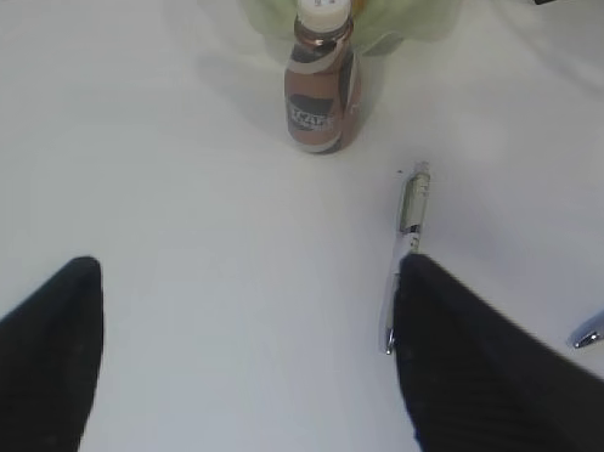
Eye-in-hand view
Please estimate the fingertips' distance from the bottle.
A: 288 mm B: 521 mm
A
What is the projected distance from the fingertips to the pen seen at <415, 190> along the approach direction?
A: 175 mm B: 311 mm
B
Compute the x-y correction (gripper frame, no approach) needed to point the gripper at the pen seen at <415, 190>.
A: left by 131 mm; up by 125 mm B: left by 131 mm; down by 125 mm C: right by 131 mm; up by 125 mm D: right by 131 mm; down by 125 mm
D
